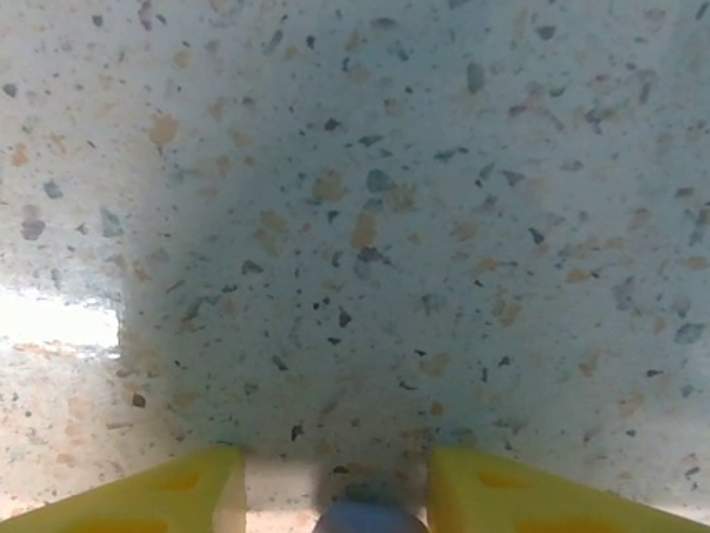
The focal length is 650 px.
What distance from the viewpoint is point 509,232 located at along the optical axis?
8.0 cm

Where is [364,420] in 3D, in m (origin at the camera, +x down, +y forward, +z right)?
(0.021, 0.090, 0.001)

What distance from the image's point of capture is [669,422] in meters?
0.09

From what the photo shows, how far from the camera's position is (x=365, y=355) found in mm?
86

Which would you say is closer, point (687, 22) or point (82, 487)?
point (687, 22)

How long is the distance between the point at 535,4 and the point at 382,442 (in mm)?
59

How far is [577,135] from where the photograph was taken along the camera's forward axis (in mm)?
75

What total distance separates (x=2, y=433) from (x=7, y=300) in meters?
0.02

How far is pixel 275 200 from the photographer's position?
0.253 feet

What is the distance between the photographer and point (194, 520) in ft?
0.23

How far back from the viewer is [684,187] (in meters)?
0.08

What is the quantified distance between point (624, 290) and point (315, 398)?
0.138 ft

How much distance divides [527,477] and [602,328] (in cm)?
2.1

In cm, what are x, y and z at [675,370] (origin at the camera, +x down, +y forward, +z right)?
(1.4, 8.8, 4.2)

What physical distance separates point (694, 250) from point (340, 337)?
0.04 meters

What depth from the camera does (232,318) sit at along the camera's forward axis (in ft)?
0.27

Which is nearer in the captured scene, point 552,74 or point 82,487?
point 552,74

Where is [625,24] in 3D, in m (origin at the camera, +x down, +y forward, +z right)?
(-0.026, 0.070, 0.029)

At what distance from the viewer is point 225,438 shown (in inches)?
3.59
